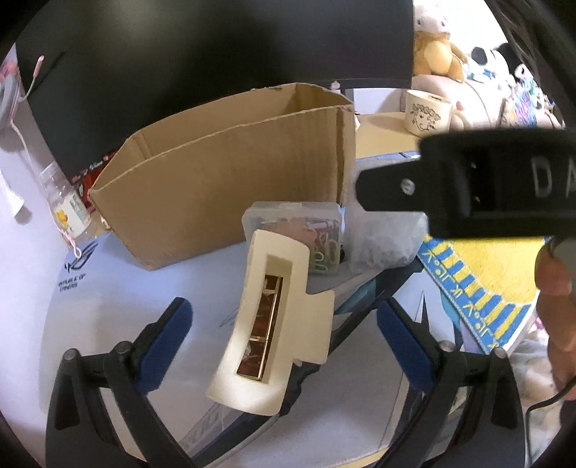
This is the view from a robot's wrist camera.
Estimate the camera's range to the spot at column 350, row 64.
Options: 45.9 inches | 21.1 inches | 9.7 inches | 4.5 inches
9.7 inches
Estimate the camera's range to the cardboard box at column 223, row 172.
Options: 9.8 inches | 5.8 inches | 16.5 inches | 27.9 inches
5.8 inches
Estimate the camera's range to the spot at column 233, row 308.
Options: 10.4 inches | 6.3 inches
6.3 inches
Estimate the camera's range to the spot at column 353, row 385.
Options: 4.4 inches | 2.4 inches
4.4 inches
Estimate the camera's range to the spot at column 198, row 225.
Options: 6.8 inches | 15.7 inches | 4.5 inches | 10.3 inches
6.8 inches
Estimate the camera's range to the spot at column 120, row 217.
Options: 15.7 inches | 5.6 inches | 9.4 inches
5.6 inches
